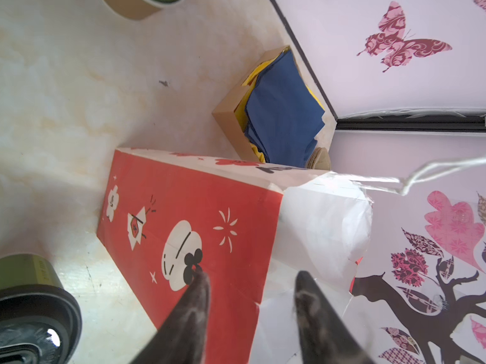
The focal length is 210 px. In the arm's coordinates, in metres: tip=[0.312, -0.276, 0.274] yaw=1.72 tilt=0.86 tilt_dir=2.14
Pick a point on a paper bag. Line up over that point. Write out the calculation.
Paper bag: pixel (193, 221)
Where the gripper would land: (98, 185)
Offset right in the picture ≈ 0.010 m
Offset up in the picture ≈ 0.010 m, ignoring height (the point only appears below the landing spot because of the viewpoint)
Picture right, in the arm's axes = (cos(yaw), sin(yaw)) = (cos(1.72), sin(1.72)) = (-0.149, 0.989)
Picture up, in the arm's axes = (-sin(yaw), cos(yaw)) = (-0.989, -0.149)
Move = offset right * picture right + offset up * picture up = 0.010 * (-0.149, 0.989) + 0.010 * (-0.989, -0.149) = (-0.011, 0.008) m
Goal = tip + move = (0.312, -0.276) + (-0.011, 0.008) = (0.301, -0.268) m
Distance to move = sqrt((-0.011)^2 + 0.008^2) = 0.014 m
Lined up to begin with (within 0.02 m)? 0.014 < 0.02, so yes
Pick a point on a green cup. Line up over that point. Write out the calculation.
Green cup: pixel (8, 276)
Where the gripper would land: (98, 185)
Offset right in the picture ≈ -0.081 m
Offset up in the picture ≈ -0.047 m
Picture right, in the arm's axes = (cos(yaw), sin(yaw)) = (cos(1.72), sin(1.72)) = (-0.149, 0.989)
Picture up, in the arm's axes = (-sin(yaw), cos(yaw)) = (-0.989, -0.149)
Move = offset right * picture right + offset up * picture up = -0.081 * (-0.149, 0.989) + (-0.047) * (-0.989, -0.149) = (0.059, -0.073) m
Goal = tip + move = (0.312, -0.276) + (0.059, -0.073) = (0.371, -0.349) m
Distance to move = sqrt(0.059^2 + (-0.073)^2) = 0.094 m
Lined up to begin with (within 0.02 m)? 0.094 >= 0.02, so no
